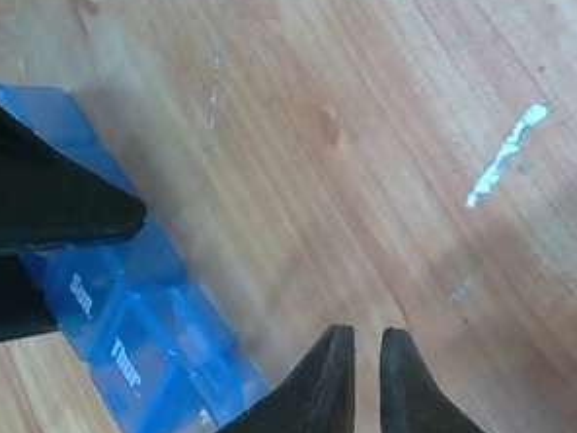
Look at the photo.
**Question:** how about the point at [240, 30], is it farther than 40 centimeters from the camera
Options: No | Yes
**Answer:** No

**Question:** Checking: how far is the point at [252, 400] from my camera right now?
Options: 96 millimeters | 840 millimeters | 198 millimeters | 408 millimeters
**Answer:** 198 millimeters

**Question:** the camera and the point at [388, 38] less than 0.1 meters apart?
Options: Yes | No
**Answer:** No

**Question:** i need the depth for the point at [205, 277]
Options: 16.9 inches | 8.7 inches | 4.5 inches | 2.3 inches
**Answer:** 8.7 inches

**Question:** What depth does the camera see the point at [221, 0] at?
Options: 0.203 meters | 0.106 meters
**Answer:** 0.203 meters

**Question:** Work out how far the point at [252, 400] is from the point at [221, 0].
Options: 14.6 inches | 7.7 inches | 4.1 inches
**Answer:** 4.1 inches

